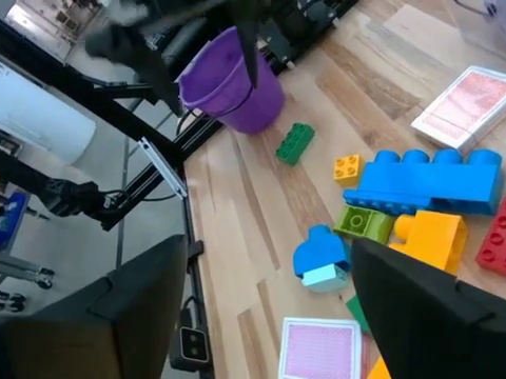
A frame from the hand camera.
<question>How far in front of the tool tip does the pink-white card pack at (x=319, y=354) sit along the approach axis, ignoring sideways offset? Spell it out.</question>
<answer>one hundred seventy millimetres</answer>
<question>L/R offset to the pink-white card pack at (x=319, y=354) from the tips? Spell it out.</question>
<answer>right seventy-one millimetres</answer>
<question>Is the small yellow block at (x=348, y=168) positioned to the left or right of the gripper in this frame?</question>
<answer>right</answer>
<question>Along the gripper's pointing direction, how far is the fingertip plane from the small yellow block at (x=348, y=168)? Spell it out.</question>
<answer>three hundred thirteen millimetres</answer>
